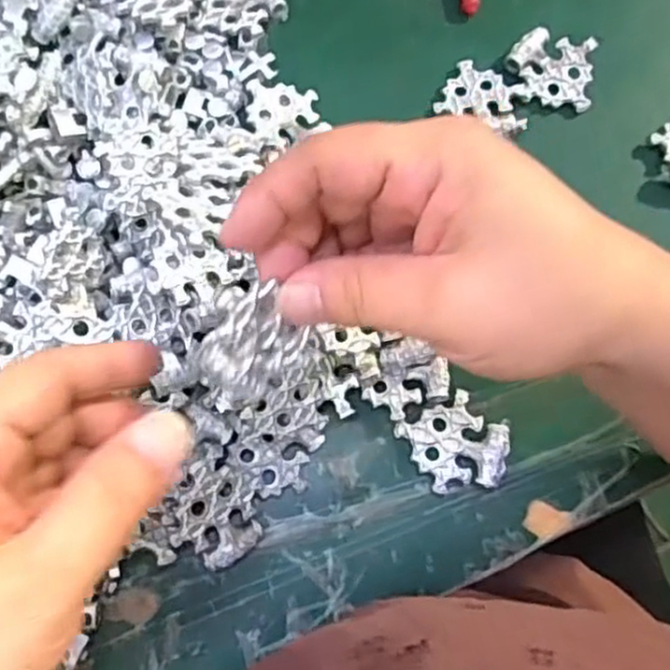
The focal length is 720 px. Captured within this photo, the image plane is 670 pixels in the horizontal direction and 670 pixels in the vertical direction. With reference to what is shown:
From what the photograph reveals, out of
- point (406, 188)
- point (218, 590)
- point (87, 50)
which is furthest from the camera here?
point (87, 50)

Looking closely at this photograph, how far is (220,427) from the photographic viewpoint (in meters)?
0.284

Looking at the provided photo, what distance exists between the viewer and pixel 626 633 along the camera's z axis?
0.217 metres

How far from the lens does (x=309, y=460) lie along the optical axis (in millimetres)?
304

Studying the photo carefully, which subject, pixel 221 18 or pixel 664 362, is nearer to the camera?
pixel 664 362

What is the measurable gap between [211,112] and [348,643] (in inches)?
9.07

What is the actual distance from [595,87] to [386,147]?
200 millimetres

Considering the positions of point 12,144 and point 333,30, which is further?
point 333,30

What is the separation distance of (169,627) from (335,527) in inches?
2.94

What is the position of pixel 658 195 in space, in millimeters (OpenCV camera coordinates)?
(149, -65, 343)

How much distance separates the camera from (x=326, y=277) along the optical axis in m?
0.213

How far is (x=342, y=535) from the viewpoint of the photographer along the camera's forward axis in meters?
0.298

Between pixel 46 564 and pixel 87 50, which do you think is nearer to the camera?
pixel 46 564

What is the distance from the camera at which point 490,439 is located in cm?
30.2

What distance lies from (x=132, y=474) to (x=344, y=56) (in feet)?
0.796

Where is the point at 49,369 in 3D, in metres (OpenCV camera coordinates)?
(-0.081, 0.010, 0.201)

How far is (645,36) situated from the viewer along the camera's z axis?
0.357 meters

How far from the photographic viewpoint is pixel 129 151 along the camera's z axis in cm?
28.9

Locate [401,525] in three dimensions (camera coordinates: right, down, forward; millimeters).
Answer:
(26, 77, 302)

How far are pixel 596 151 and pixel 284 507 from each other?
0.218m

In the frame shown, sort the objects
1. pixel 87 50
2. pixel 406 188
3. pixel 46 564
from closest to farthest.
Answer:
pixel 46 564
pixel 406 188
pixel 87 50

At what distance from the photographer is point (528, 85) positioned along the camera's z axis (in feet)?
1.131

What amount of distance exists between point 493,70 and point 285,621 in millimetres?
262
